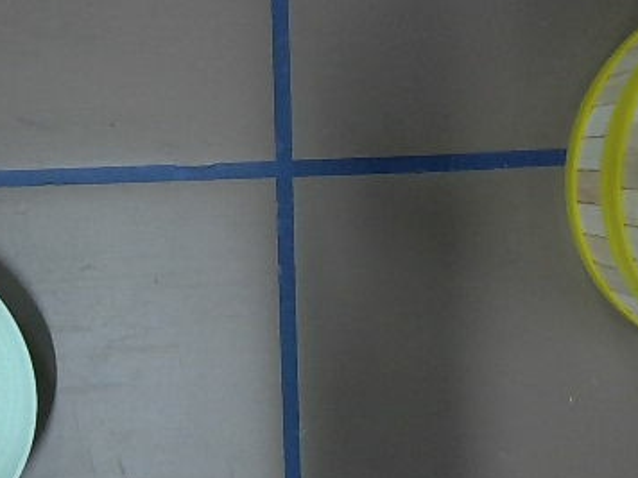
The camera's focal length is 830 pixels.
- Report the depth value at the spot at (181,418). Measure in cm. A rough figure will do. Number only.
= 50
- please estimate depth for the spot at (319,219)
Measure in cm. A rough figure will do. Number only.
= 49
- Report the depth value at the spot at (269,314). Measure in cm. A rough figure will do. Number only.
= 50
